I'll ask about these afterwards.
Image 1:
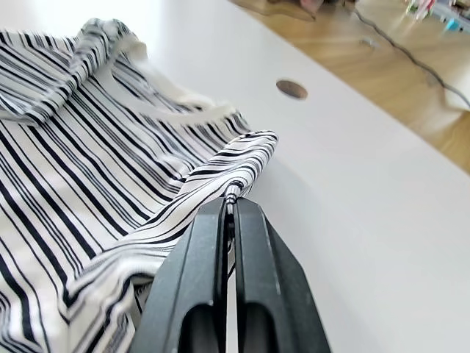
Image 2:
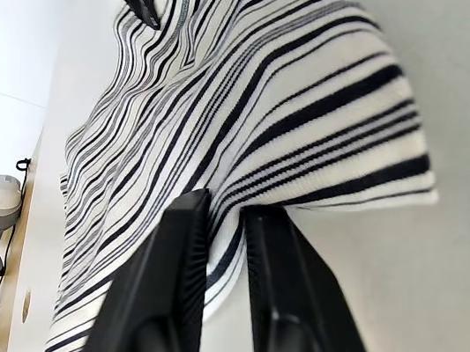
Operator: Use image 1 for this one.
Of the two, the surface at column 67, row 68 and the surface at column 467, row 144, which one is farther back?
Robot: the surface at column 467, row 144
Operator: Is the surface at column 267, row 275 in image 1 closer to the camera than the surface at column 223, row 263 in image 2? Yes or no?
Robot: yes
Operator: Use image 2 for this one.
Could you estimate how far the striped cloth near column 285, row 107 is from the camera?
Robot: 0.077 m
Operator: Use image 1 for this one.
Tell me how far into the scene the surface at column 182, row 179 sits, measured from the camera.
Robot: 0.175 m
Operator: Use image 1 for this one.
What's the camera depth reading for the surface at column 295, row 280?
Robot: 0.060 m
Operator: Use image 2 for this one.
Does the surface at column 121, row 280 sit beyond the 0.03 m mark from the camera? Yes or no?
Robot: yes
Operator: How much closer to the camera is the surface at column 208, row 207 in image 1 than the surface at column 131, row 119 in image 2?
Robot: 0.113 m
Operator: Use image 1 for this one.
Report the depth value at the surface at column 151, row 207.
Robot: 0.158 m
